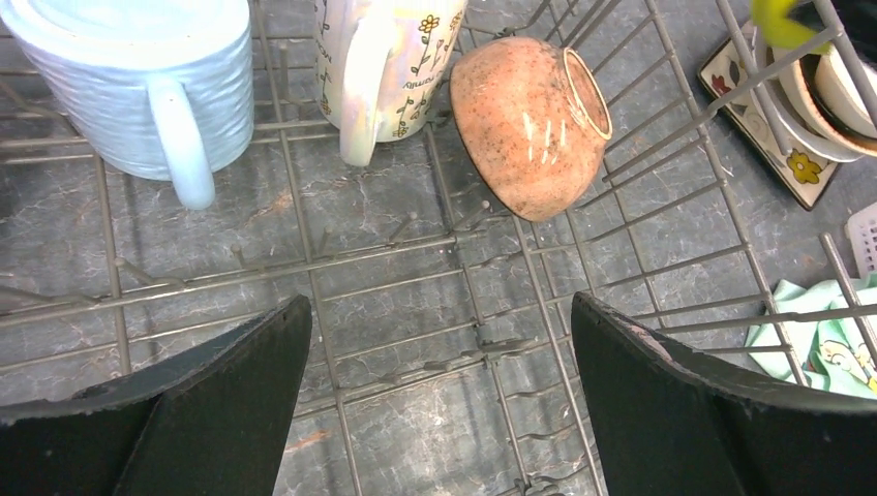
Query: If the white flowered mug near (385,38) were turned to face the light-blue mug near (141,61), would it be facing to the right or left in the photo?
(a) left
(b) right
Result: a
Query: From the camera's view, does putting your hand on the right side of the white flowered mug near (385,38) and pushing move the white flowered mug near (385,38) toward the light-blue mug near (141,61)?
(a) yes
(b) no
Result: a
